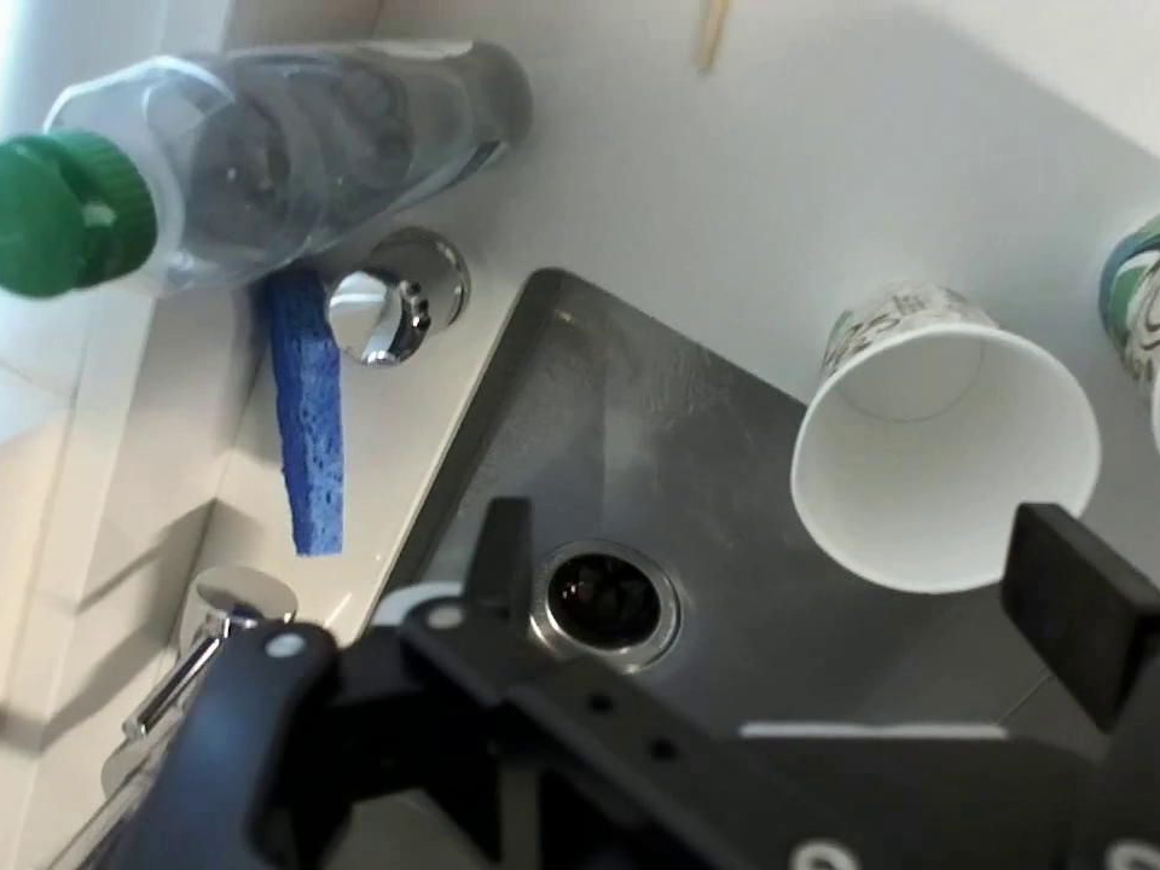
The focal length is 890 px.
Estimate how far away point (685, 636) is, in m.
0.674
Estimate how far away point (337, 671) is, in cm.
10.7
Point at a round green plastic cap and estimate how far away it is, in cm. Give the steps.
Location: (53, 215)
Edge pixels: (33, 136), (72, 289)
Size in the image = sqrt((72 - 33)**2 + (289 - 136)**2) = 158 px
Real size ~ 2.8 cm
Distance from the camera = focal length * real size / size in the image = 890 * 2.8 / 158 = 15.8 cm
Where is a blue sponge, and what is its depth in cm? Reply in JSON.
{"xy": [306, 358], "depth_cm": 35.4}
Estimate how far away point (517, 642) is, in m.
0.109
